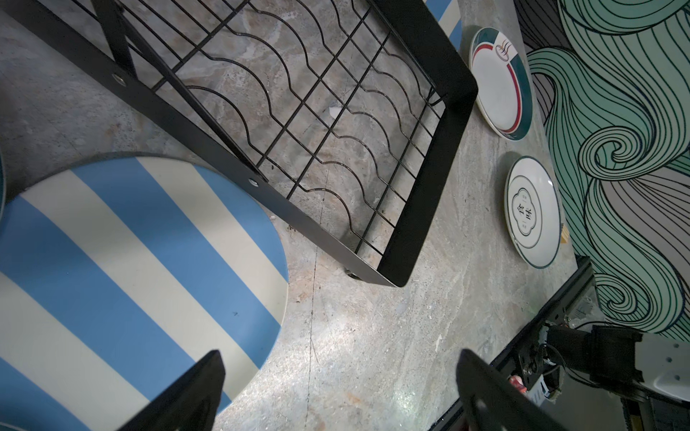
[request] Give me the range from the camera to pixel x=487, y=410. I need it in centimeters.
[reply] 7.7
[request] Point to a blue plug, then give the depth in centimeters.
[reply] blue plug not visible
